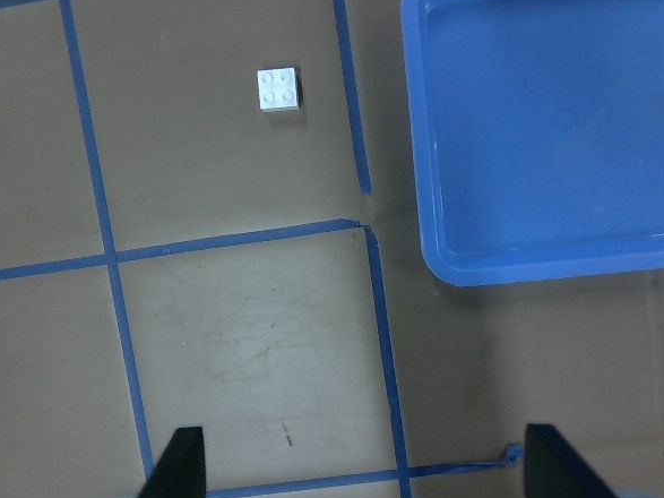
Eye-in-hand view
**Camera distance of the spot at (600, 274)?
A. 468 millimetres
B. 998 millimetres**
A.

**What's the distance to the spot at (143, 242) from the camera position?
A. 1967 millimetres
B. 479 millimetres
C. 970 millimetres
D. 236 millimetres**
B.

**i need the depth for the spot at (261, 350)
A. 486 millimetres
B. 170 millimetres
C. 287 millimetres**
A.

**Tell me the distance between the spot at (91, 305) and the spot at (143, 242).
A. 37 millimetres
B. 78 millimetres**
B.

